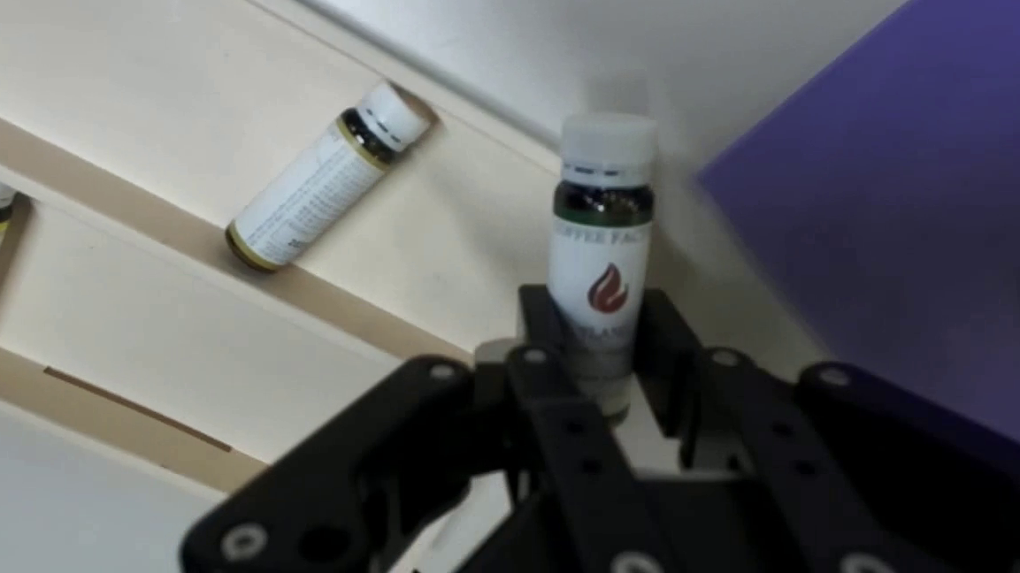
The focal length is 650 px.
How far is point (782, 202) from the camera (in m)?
0.234
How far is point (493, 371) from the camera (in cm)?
13.2
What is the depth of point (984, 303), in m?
0.245
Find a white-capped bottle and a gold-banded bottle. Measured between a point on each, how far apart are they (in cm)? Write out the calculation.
White-capped bottle: at (603, 263), depth: about 15.0 cm
Gold-banded bottle: at (310, 179), depth: about 21.0 cm
Gap in the image plane: about 8.7 cm
Depth gap = 21.0 - 15.0 = 6.0 cm
Total distance = sqrt(gap in the image plane^2 + depth gap^2) = sqrt(8.7^2 + 6.0^2) = 10.6 cm
